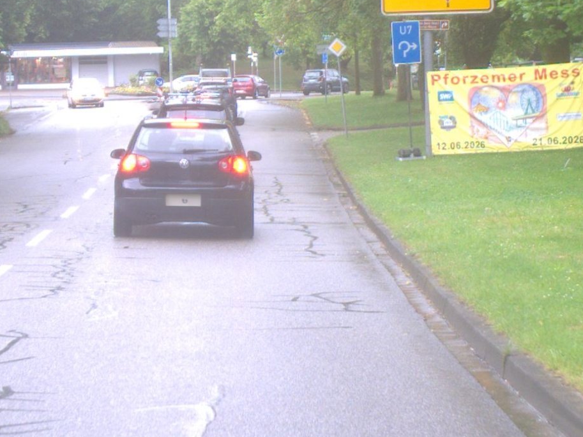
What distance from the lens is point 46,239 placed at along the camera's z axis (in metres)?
25.3

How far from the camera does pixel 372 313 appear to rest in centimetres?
1709

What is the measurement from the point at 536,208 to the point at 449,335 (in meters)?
12.2

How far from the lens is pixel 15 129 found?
76.1 meters

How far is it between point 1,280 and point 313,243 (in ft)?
20.7

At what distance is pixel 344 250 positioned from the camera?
24318mm

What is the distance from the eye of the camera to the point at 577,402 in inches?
445

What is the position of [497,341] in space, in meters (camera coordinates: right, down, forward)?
(1.40, 0.83, 15.01)

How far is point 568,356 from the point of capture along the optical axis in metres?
12.5

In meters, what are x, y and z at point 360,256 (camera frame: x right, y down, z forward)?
(0.73, 0.41, 23.24)

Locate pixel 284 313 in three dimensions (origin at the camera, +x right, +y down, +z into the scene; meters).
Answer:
(-0.05, 0.73, 16.97)

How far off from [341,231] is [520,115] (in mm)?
19240

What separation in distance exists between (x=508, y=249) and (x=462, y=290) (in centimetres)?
335

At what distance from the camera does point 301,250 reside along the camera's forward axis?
79.4 ft

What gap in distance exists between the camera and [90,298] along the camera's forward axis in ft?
58.8

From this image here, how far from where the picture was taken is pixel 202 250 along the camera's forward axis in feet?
78.1
